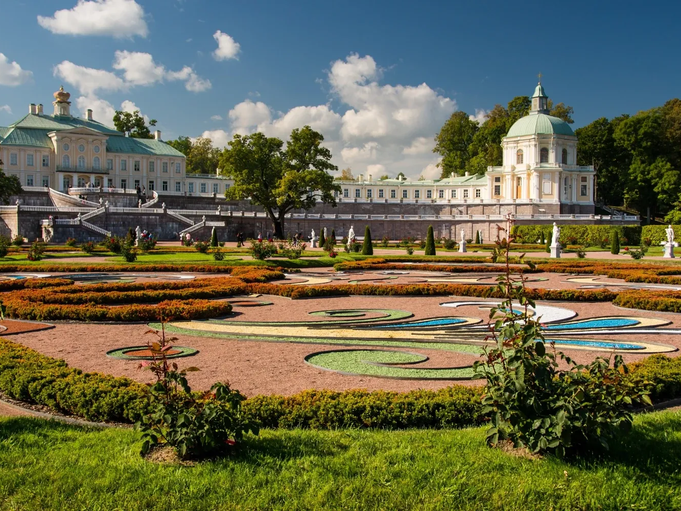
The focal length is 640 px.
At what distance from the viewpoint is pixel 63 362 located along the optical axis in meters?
8.53

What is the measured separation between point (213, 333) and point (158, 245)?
1335 inches

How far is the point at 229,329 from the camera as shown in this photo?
1251 cm

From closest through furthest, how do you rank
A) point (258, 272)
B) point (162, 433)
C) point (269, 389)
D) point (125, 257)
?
point (162, 433) → point (269, 389) → point (258, 272) → point (125, 257)

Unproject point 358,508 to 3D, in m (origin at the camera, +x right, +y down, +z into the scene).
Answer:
(0.14, 1.88, 4.74)

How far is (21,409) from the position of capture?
7453 mm

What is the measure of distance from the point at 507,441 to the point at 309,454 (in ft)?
5.93

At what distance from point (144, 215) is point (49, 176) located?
79.2ft

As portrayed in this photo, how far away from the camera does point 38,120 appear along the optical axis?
7414cm

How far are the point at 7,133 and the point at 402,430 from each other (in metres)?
76.7

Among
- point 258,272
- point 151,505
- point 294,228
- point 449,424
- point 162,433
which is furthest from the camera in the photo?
point 294,228

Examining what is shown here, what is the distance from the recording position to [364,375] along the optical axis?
8.83 metres

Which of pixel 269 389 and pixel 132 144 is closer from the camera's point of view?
pixel 269 389

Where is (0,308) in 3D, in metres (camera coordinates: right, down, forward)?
(-3.76, 0.59, 7.11)

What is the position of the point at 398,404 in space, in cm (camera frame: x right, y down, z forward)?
(62, 159, 681)

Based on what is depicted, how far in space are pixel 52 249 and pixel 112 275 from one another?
1607 centimetres

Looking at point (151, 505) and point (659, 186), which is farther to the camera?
point (659, 186)

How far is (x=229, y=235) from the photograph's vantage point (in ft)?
198

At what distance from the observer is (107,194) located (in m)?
63.7

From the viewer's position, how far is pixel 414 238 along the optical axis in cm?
6175

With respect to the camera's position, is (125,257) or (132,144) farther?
(132,144)

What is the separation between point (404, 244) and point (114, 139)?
44.5 meters

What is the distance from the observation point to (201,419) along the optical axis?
5312mm
